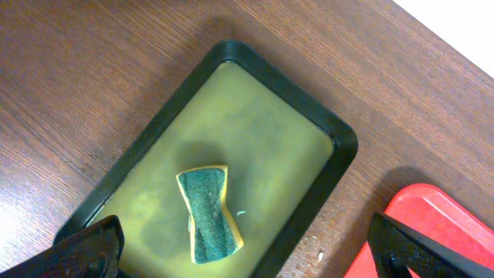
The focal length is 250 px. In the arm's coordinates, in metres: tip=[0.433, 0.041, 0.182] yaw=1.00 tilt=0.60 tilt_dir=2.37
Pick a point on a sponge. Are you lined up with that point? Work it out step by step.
Sponge: at (217, 240)
Where the gripper would land, going straight down: (224, 193)
Offset right in the picture ≈ -0.006 m
Offset up in the picture ≈ -0.046 m
Picture right, in the arm's axes = (cos(yaw), sin(yaw)) = (cos(1.00), sin(1.00)) = (0.540, 0.841)
Picture up, in the arm's axes = (-sin(yaw), cos(yaw)) = (-0.841, 0.540)
Move = offset right × picture right + offset up × picture up = -0.006 × (0.540, 0.841) + (-0.046) × (-0.841, 0.540) = (0.035, -0.030) m
New position = tip + move = (0.433, 0.041) + (0.035, -0.030) = (0.468, 0.011) m
Distance to move = √(0.035² + (-0.030)²) = 0.046 m
Lined up (within 0.02 m)? 0.046 ≥ 0.02, so no
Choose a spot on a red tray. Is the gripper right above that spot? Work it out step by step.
Red tray: at (422, 208)
Where the gripper would land, going straight down: (224, 193)
Offset right in the picture ≈ 0.251 m
Offset up in the picture ≈ -0.021 m
Picture right, in the arm's axes = (cos(yaw), sin(yaw)) = (cos(1.00), sin(1.00)) = (0.540, 0.841)
Picture up, in the arm's axes = (-sin(yaw), cos(yaw)) = (-0.841, 0.540)
Move = offset right × picture right + offset up × picture up = 0.251 × (0.540, 0.841) + (-0.021) × (-0.841, 0.540) = (0.153, 0.200) m
New position = tip + move = (0.433, 0.041) + (0.153, 0.200) = (0.586, 0.241) m
Distance to move = √(0.153² + 0.200²) = 0.252 m
Lined up (within 0.02 m)? 0.252 ≥ 0.02, so no
